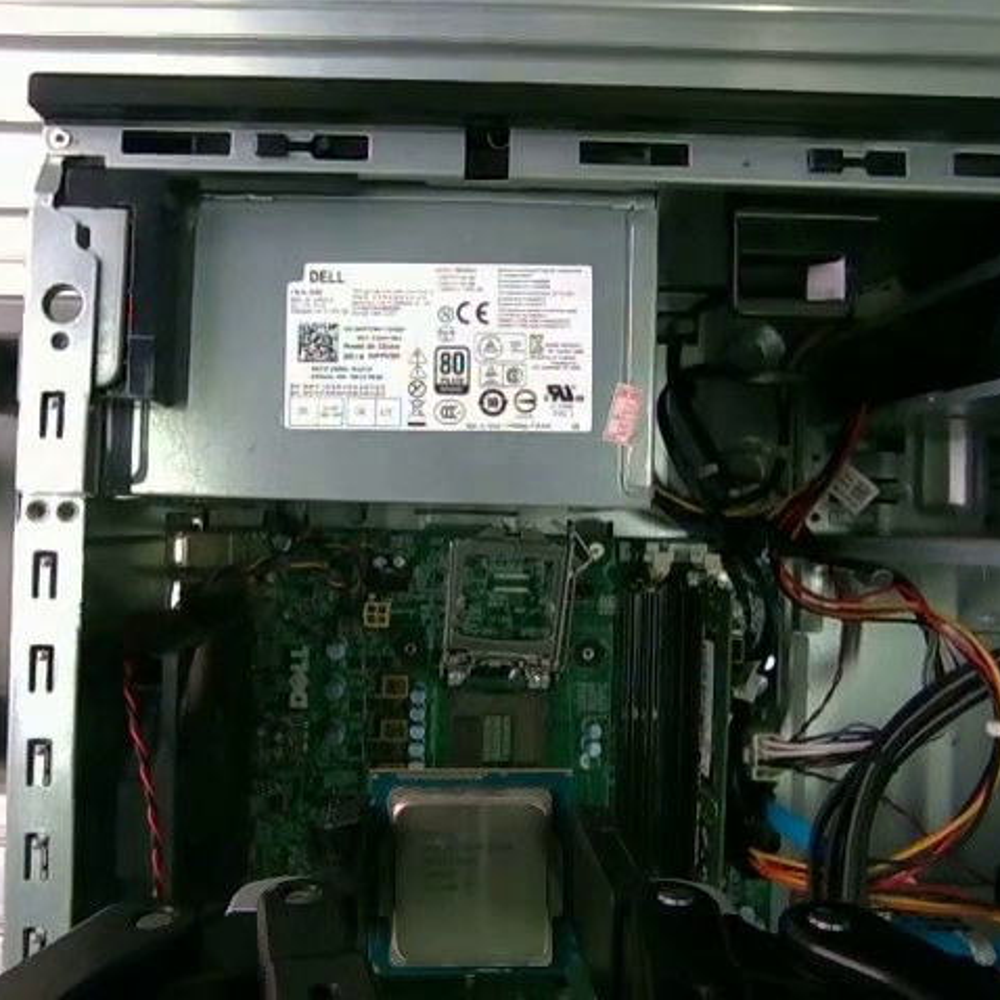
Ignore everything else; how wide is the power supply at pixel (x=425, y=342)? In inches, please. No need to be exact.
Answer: 3 inches
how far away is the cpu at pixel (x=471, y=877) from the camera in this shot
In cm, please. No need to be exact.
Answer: 15 centimetres
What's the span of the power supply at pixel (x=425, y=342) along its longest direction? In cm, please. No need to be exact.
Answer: 12 centimetres
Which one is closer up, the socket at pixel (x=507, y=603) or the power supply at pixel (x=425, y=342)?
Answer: The power supply
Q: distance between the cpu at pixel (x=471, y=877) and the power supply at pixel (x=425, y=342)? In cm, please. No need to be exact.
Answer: 12 centimetres
